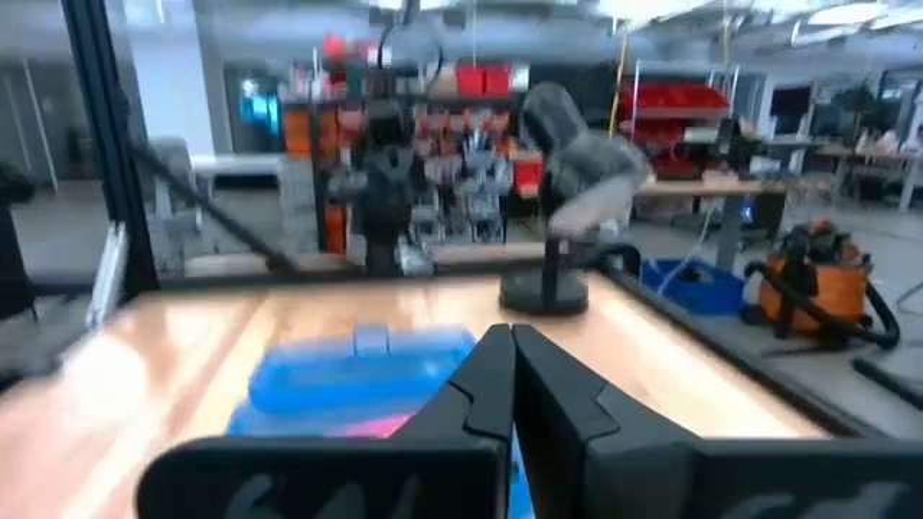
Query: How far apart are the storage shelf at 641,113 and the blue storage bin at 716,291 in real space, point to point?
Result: I get 183.1 cm.
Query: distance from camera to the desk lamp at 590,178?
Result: 46.6 cm from the camera.
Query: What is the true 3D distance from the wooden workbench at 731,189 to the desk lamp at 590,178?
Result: Around 252.1 cm.
